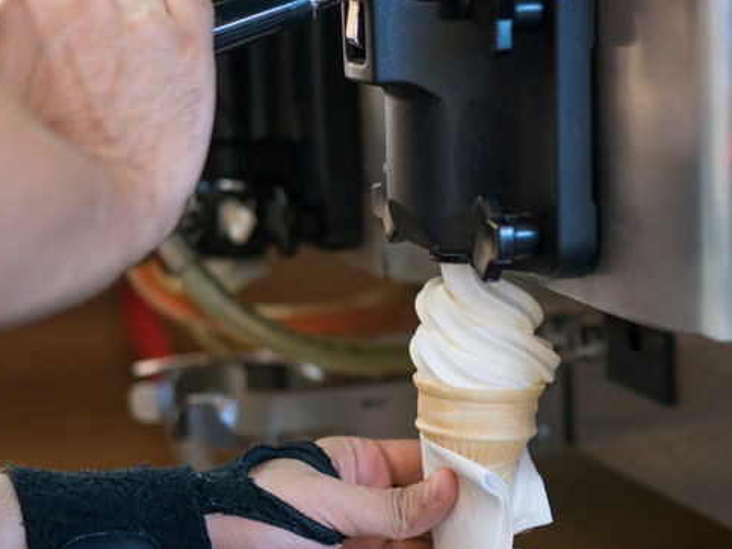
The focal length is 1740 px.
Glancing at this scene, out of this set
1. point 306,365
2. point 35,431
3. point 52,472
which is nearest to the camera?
point 52,472

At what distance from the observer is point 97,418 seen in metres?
2.60

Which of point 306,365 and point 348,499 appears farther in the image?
point 306,365

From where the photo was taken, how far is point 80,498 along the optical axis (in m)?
0.88

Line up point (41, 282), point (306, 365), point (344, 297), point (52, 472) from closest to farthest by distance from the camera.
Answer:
1. point (41, 282)
2. point (52, 472)
3. point (306, 365)
4. point (344, 297)

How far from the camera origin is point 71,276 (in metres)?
0.59

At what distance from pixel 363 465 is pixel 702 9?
38 cm

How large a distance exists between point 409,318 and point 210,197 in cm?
29

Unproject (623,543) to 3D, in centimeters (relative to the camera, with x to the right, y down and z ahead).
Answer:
(18, 19, 119)

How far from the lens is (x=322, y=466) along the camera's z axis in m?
0.89

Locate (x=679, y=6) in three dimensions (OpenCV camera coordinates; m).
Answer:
(0.11, -0.09, 0.61)

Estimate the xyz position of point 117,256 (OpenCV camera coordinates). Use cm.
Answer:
(-9, -1, 61)

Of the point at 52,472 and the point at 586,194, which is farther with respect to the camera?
the point at 52,472

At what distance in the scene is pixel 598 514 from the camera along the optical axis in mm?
1169

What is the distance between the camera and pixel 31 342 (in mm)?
2576

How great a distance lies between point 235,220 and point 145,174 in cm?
42

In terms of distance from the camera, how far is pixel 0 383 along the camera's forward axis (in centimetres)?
257

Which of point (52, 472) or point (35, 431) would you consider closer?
point (52, 472)

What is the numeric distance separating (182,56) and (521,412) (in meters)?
0.21

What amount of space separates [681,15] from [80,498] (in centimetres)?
43

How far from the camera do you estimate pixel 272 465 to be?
0.90 m

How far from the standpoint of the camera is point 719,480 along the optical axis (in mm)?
810

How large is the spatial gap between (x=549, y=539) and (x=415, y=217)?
1.63 ft
